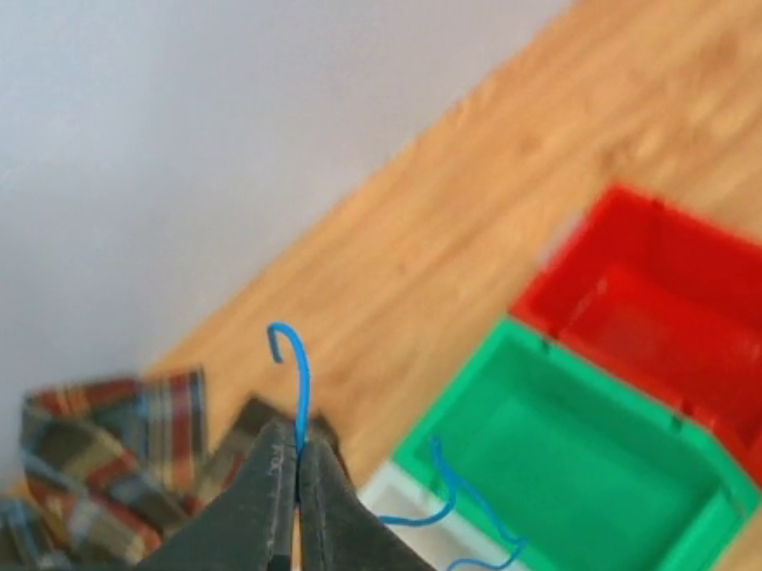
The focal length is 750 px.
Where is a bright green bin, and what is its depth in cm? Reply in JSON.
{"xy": [609, 481], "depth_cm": 49.6}
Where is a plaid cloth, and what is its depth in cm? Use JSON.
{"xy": [117, 484], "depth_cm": 59.8}
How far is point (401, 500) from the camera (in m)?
0.465
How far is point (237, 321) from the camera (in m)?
0.664
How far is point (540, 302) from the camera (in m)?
0.496
